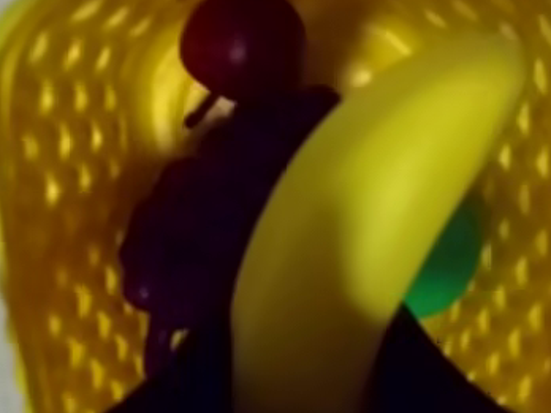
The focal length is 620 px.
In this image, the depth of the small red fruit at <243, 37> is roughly 21.0 cm.
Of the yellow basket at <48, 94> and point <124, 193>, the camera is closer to the yellow basket at <48, 94>.
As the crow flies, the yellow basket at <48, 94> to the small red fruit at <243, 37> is 7.1 cm.
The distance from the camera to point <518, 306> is 22.3 cm.
